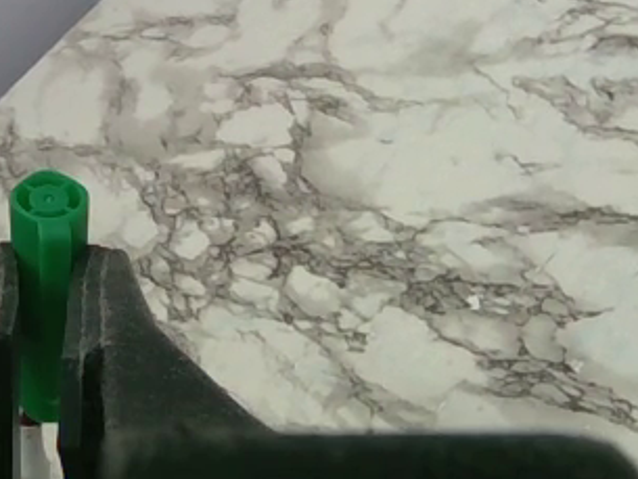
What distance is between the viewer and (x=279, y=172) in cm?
56.4

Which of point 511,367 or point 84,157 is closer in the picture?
point 511,367

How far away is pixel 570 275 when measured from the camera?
0.458 meters

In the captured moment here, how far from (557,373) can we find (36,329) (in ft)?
1.099

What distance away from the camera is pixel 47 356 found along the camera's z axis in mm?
130

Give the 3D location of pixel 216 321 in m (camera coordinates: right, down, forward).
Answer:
(-0.057, 0.045, 0.507)

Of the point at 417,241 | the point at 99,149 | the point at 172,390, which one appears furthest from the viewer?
the point at 99,149

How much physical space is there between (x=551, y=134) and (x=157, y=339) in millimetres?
441

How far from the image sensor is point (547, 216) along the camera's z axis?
1.589 ft

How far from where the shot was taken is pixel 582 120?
51.6 centimetres

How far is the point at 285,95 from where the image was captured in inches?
23.94

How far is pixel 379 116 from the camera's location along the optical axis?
56.8 centimetres

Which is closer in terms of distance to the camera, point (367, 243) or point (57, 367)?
point (57, 367)

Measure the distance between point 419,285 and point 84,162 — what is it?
0.908 ft

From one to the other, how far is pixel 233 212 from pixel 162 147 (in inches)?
3.75

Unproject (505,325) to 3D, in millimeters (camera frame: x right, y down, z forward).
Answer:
(82, 38, 453)

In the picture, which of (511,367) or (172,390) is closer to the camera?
(172,390)

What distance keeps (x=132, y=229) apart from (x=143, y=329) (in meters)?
0.483

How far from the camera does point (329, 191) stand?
1.780ft

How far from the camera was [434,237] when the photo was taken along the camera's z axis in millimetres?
497

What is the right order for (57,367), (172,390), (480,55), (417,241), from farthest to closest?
(480,55) > (417,241) > (57,367) > (172,390)

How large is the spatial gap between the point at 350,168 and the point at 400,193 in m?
0.039

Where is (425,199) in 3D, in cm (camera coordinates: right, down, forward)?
(5.4, -2.2, 51.5)
